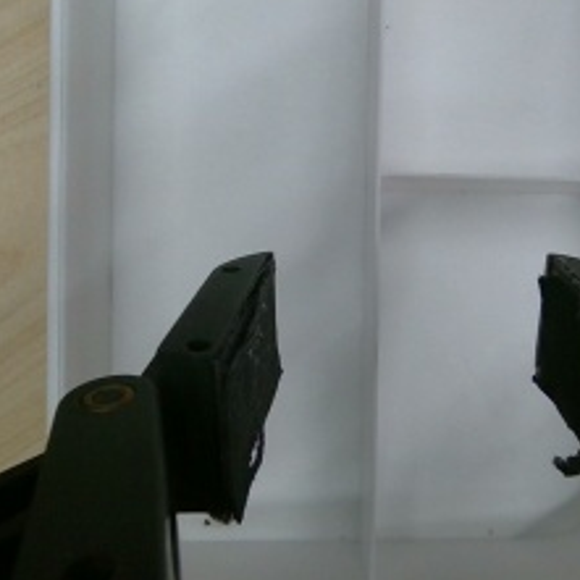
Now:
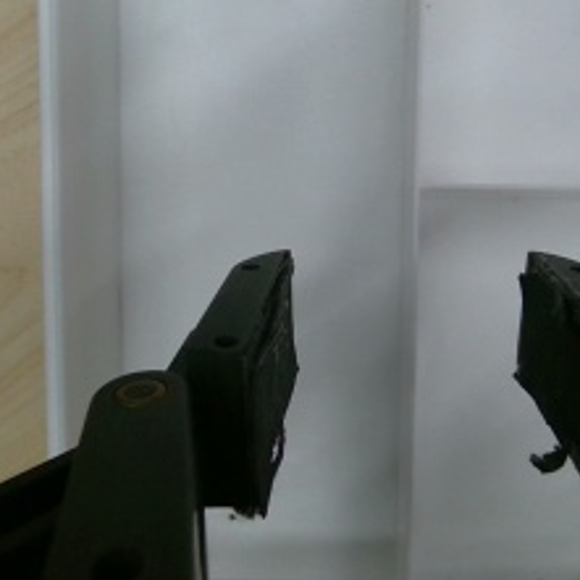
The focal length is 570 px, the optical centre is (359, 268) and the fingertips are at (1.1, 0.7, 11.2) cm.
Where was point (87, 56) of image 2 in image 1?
[89, 61]
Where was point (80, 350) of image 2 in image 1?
[75, 330]
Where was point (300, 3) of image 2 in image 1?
[277, 21]
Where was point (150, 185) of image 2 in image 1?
[141, 179]
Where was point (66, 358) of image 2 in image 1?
[66, 337]
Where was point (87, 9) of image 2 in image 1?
[89, 19]
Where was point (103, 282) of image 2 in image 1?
[97, 268]
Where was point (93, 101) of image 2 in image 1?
[92, 101]
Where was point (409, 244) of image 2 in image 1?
[372, 231]
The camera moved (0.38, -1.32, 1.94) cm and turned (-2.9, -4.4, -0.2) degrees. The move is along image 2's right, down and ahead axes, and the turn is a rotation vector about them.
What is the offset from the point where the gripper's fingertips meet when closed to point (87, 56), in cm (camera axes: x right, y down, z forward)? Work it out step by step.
Same point in image 1: (89, 61)
Lens distortion: small
With the camera's turn undone = (89, 61) rotated by (2.9, 4.4, 0.2) degrees = (137, 34)
Disparity in x = 137 - 87 = 50 px
Pixels from centre = 137 - 359 = -222 px
Depth = (focal length × move right - pixels from centre × move ahead) / disparity = (570 × 0.38 - (-222) × 1.94) / 50 = (216.6 - (-430.68)) / 50 = 647.28 / 50 = 12.9 cm
Right of the camera = (x - centre x) × depth / focal length = (87 - 359) × 12.9 / 570 = -6.2 cm
Down from the camera = (y - centre y) × depth / focal length = (56 - 268) × 12.9 / 570 = -4.8 cm
From the fingertips = (right, down, depth) - fingertips = (-6.2, -4.8, 12.9) - (1.1, 0.7, 11.2) = (-7.3, -5.5, 1.7) cm
Between the fingers? no
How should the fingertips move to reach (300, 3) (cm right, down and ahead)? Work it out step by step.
Same point in image 1: (277, 21)
Lens distortion: small
With the camera's turn undone = (277, 21) rotated by (2.9, 4.4, 0.2) degrees = (321, -12)
Disparity in x = 321 - 300 = 21 px
Pixels from centre = 321 - 359 = -38 px
Depth = (focal length × move right - pixels from centre × move ahead) / disparity = (570 × 0.38 - (-38) × 1.94) / 21 = (216.6 - (-73.72)) / 21 = 290.32 / 21 = 13.8 cm
Right of the camera = (x - centre x) × depth / focal length = (300 - 359) × 13.8 / 570 = -1.4 cm
Down from the camera = (y - centre y) × depth / focal length = (3 - 268) × 13.8 / 570 = -6.4 cm
From the fingertips = (right, down, depth) - fingertips = (-1.4, -6.4, 13.8) - (1.1, 0.7, 11.2) = (-2.5, -7.1, 2.6) cm
Between the fingers? no
